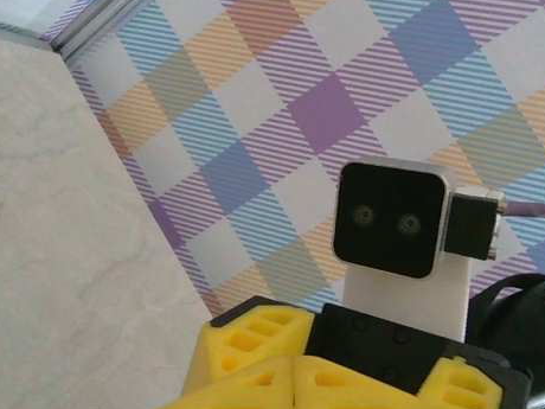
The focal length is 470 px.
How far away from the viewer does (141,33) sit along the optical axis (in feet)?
2.501

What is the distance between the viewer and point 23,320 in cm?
44.1

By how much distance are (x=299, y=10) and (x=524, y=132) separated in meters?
0.358

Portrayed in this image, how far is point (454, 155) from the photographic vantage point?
2.074ft

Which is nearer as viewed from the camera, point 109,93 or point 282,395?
point 282,395

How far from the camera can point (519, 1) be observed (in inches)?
23.11

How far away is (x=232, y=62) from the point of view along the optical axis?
71.9cm

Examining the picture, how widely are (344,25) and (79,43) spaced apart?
0.432 m

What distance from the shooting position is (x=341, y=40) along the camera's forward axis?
0.664 metres

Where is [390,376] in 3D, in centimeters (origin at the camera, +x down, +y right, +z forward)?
(6.0, 4.2, 16.2)

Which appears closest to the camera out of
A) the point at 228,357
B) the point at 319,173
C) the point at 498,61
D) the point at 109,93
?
the point at 228,357

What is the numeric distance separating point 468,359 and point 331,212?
1.800ft

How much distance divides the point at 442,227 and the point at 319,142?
0.535 meters

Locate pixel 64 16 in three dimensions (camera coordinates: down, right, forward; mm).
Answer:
(-295, -325, 737)

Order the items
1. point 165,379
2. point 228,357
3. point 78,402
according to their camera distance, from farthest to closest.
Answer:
point 165,379 → point 78,402 → point 228,357

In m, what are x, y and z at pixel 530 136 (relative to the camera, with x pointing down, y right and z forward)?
(-0.089, 0.341, 0.600)

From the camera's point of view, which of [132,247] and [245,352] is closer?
[245,352]

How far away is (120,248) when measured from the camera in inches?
24.11

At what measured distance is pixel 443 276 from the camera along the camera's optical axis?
169 mm

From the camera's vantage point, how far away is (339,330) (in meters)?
0.175

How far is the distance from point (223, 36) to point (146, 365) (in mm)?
485

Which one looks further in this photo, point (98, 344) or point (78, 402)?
point (98, 344)

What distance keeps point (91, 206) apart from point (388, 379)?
0.527 metres
